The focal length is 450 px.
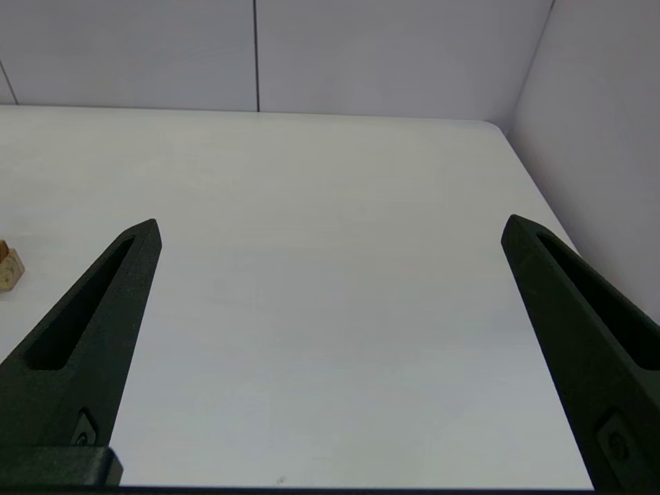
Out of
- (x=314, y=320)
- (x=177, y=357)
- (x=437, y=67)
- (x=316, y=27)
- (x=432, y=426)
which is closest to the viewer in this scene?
(x=432, y=426)

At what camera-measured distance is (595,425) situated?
3.44 inches

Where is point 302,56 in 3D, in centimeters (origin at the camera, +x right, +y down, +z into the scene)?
(-4.0, -26.7, 61.9)

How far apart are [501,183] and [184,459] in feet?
1.535

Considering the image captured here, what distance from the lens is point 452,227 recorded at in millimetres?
490

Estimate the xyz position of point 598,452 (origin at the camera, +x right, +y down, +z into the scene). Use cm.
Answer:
(4.9, 3.8, 8.7)

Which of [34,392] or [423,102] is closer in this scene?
[34,392]

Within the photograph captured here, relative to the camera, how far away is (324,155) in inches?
23.43

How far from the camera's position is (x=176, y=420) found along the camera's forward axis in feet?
0.987

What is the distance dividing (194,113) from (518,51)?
471mm

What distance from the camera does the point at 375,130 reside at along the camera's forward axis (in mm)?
656

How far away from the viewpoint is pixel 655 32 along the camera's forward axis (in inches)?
17.09

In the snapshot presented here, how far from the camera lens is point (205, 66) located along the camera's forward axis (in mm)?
623

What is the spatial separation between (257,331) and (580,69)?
1.553 feet

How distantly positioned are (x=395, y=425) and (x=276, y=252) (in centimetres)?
20.1

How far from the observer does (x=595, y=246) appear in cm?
51.0

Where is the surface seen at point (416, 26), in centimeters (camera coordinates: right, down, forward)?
(11.3, -29.2, 59.8)

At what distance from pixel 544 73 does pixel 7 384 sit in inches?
26.91

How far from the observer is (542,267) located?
10.8 cm

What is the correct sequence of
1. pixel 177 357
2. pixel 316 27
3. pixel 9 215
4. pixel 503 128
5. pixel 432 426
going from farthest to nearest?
pixel 503 128, pixel 316 27, pixel 9 215, pixel 177 357, pixel 432 426

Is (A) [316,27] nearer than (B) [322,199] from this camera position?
No

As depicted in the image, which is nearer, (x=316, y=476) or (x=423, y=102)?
(x=316, y=476)

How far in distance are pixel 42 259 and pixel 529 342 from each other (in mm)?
450
